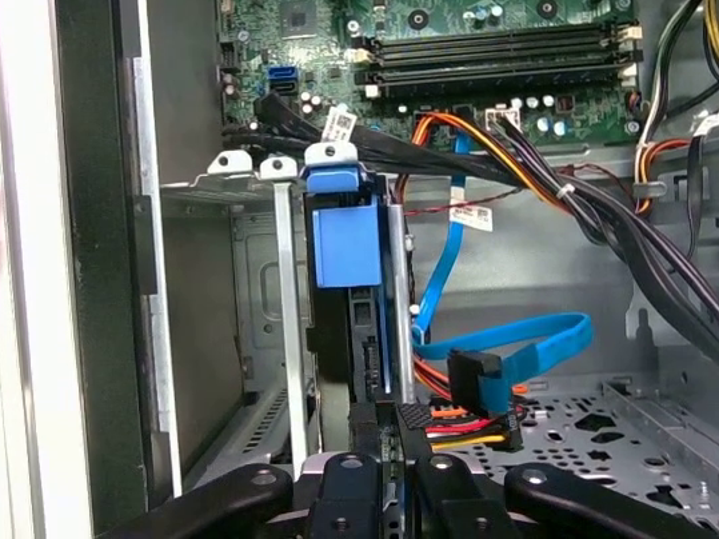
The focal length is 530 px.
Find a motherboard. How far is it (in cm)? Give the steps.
Pixel: (392, 8)
Endpoints: (219, 22), (634, 22)
Apparent span = 634 - 219 = 415 px
Real span ≈ 24.3 cm
Depth = focal length · real span / apparent span = 530 · 24.3 / 415 = 31.0 cm
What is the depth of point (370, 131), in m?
0.248
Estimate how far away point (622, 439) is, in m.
0.254
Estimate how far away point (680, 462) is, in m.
0.224
